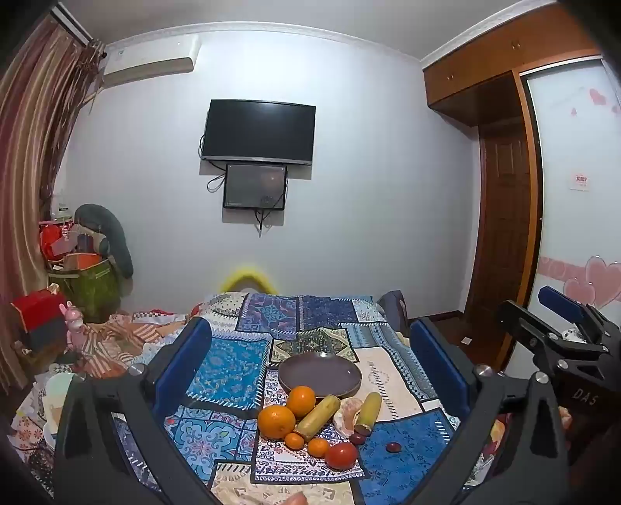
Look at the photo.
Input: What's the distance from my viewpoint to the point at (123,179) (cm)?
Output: 122.9
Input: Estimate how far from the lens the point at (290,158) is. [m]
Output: 1.437
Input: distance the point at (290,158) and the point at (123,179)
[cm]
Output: 120.2
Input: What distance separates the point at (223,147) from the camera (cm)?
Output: 132.7
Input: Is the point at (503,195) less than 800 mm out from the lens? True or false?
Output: False.
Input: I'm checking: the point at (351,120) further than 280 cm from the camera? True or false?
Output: False.
